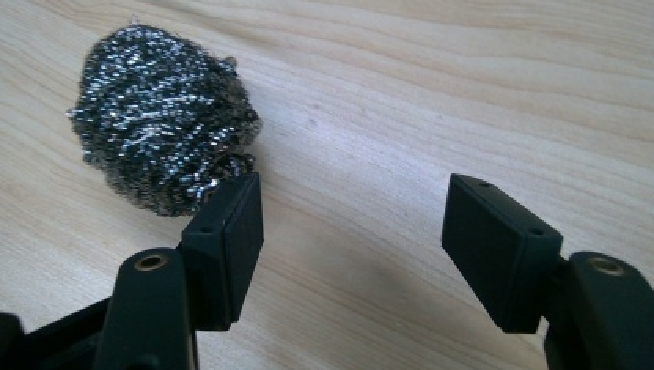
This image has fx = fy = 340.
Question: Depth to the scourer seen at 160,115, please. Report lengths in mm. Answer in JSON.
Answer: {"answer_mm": 94}

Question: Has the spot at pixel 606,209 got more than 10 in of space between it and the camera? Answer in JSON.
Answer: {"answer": false}

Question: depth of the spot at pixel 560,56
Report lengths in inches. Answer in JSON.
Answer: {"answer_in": 6.2}

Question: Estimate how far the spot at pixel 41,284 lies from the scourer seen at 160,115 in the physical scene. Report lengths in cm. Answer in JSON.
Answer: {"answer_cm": 9.0}

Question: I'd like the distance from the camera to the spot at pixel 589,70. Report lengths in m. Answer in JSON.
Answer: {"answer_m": 0.155}

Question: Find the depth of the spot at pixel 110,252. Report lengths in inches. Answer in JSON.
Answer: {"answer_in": 5.2}

